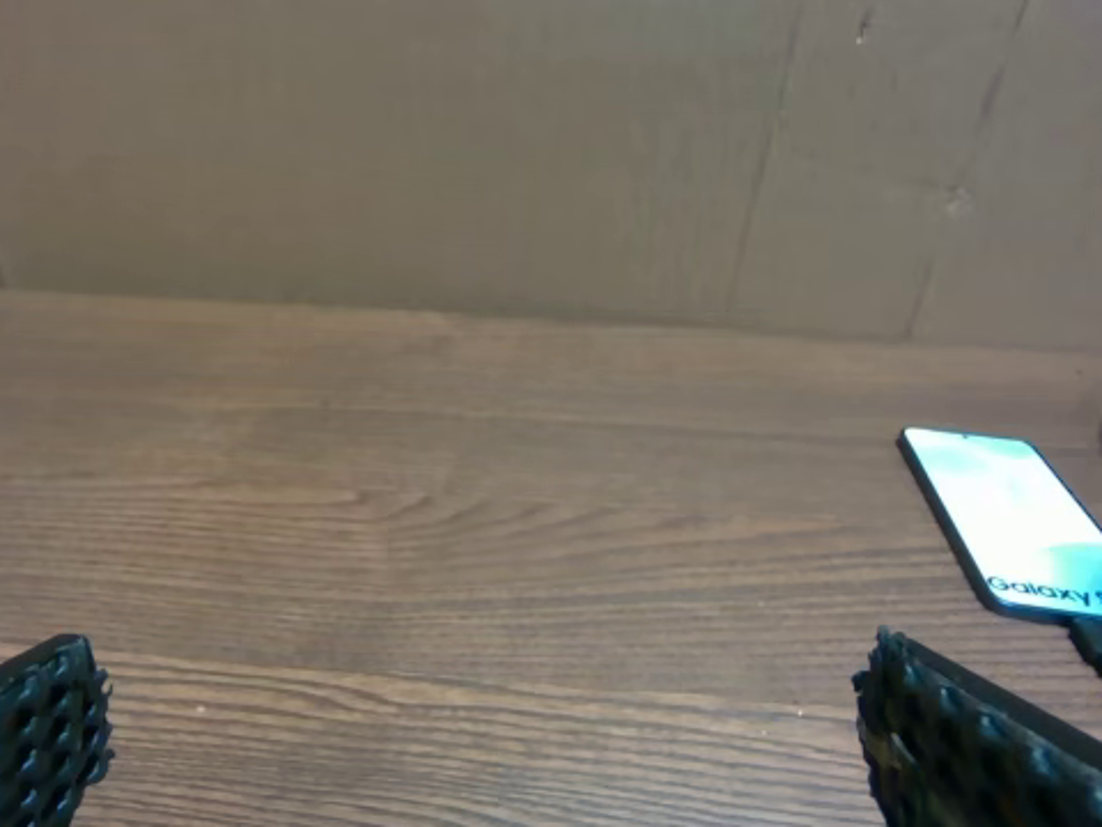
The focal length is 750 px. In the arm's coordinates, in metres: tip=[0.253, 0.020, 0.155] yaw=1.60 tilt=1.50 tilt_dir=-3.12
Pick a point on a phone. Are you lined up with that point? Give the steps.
Phone: at (1031, 527)
Spot straight below the gripper: below the image
Offset right in the image ≈ 0.303 m
Offset up in the image ≈ 0.236 m
Image right, in the arm's axes = (cos(yaw), sin(yaw)) = (cos(1.60), sin(1.60)) = (-0.029, 1.000)
Image up, in the arm's axes = (-sin(yaw), cos(yaw)) = (-1.000, -0.029)
Move = offset right × image right + offset up × image up = 0.303 × (-0.029, 1.000) + 0.236 × (-1.000, -0.029) = (-0.245, 0.296) m
Target = tip + move = (0.253, 0.020) + (-0.245, 0.296) = (0.008, 0.316) m
Distance to move = √((-0.245)² + 0.296²) = 0.384 m
Lined up (within 0.02 m)? 0.384 ≥ 0.02, so no
